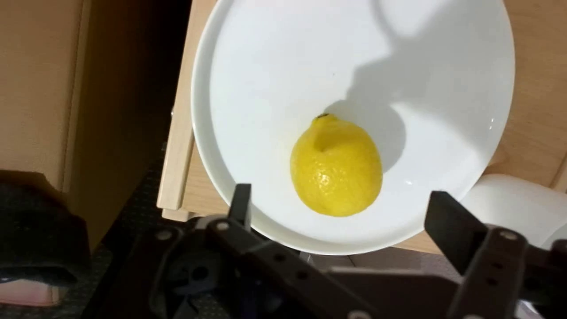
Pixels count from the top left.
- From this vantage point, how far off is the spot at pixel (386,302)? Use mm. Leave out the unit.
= 85
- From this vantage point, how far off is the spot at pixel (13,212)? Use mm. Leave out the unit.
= 266
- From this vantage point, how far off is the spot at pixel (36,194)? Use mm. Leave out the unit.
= 277
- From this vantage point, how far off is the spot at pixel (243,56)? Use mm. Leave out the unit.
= 236
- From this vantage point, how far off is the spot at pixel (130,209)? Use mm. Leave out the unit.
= 1029
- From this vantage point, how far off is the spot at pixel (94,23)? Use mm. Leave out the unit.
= 264
